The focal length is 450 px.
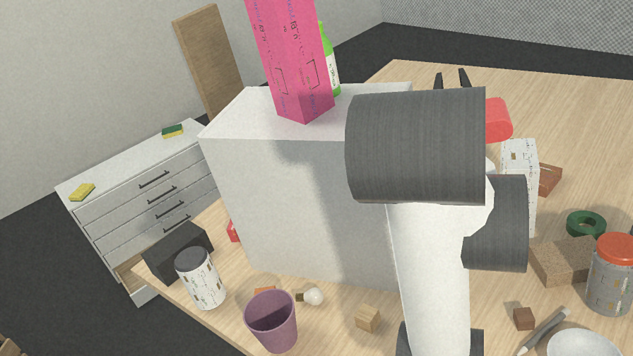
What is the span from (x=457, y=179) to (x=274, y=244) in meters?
0.611

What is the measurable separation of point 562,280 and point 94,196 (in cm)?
196.7

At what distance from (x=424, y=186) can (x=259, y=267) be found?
26.89 inches

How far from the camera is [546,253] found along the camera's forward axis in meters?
0.798

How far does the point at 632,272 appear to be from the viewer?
649 millimetres

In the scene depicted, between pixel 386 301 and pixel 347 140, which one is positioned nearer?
pixel 347 140

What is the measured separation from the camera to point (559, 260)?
78.0 centimetres

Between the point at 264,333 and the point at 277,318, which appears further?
the point at 277,318

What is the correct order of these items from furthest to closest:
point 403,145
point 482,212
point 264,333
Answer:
point 264,333 → point 482,212 → point 403,145

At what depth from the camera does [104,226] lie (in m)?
2.160

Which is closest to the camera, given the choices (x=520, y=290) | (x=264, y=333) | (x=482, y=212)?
(x=482, y=212)

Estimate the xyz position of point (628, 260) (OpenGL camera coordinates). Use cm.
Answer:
(44.0, -11.6, -63.9)

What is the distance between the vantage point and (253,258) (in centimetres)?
94.2

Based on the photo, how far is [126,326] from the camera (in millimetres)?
2080

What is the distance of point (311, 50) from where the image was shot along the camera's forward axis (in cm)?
69.2

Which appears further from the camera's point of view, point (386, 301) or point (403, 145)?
point (386, 301)

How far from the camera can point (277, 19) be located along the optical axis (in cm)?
63.5

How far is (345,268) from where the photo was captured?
85.2 centimetres

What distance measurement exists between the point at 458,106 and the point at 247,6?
1.503 ft

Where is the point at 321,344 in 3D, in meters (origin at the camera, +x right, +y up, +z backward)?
(0.008, -0.289, -0.787)

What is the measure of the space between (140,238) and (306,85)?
187.6 centimetres

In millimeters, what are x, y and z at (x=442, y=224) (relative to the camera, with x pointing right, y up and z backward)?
(102, -38, -366)

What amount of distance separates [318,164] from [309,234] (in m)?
0.171
